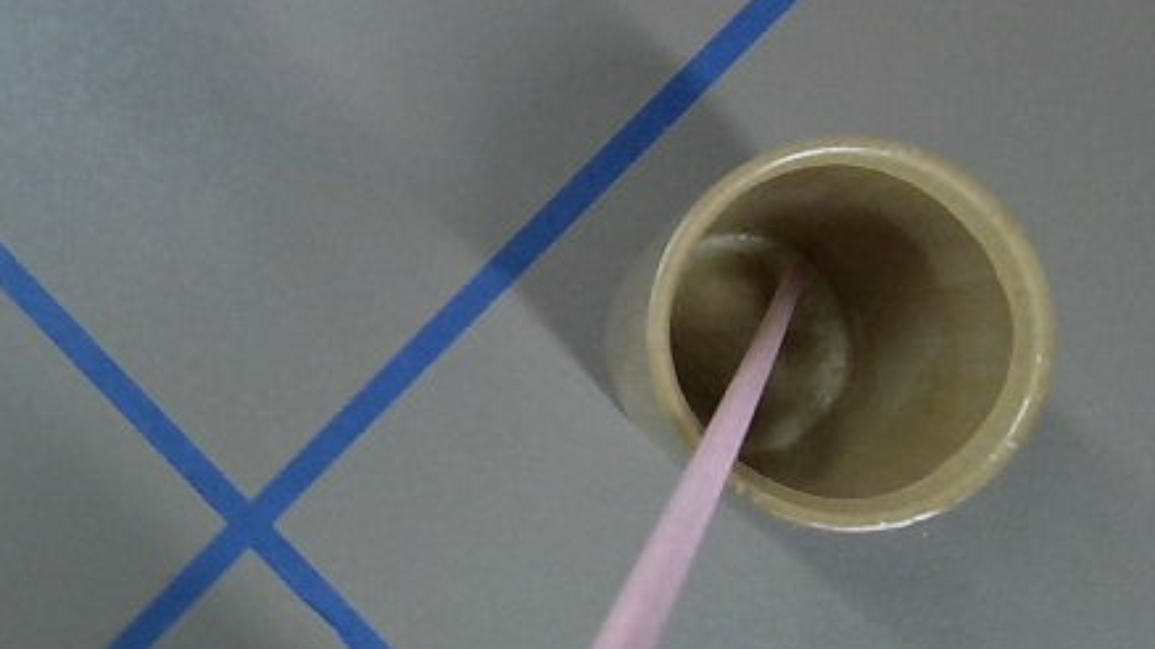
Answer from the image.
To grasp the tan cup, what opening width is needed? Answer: Roughly 8.1 centimetres.
